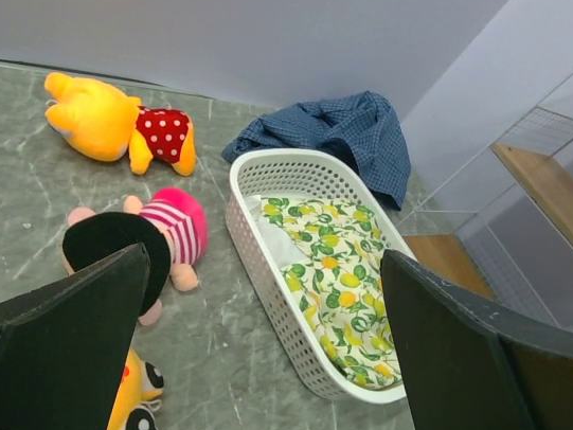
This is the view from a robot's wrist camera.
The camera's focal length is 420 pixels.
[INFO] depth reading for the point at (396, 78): 905mm
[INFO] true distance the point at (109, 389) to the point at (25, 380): 42mm
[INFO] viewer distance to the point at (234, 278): 539mm
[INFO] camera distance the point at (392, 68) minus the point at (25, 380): 794mm
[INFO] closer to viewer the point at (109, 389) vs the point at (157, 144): the point at (109, 389)
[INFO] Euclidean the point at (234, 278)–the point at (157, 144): 205mm
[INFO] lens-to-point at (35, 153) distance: 509mm
